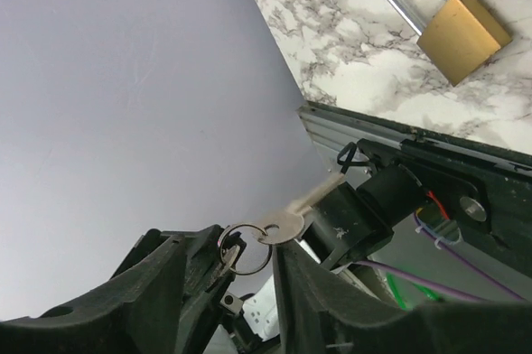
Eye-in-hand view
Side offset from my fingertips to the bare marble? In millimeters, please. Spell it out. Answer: right by one hundred twenty-five millimetres
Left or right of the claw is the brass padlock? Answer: right
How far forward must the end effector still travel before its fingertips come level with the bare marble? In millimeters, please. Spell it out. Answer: two hundred seventy-nine millimetres
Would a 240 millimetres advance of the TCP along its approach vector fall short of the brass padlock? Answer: no
